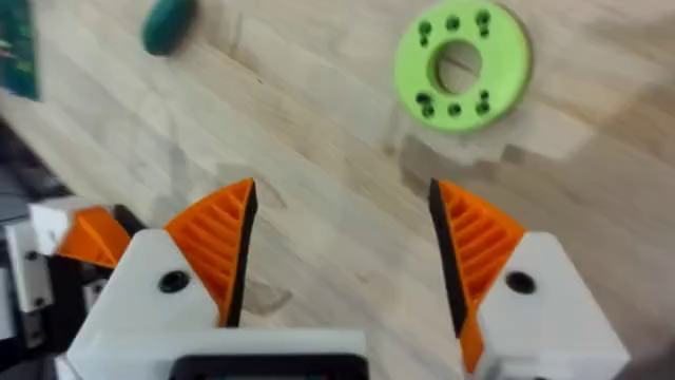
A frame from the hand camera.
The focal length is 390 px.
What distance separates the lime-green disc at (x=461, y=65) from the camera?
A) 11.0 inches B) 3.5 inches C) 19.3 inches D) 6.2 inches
A
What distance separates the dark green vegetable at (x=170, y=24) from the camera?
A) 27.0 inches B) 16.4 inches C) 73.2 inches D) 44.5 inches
B
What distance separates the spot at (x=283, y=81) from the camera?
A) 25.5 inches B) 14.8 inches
B
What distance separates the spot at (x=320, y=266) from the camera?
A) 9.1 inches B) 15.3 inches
B
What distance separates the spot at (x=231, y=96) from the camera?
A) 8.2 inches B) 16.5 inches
B
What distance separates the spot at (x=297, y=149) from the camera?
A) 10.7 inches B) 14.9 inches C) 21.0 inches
B
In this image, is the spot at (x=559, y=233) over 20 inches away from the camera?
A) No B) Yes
A
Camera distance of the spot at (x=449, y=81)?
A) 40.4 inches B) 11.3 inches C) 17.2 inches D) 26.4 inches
B
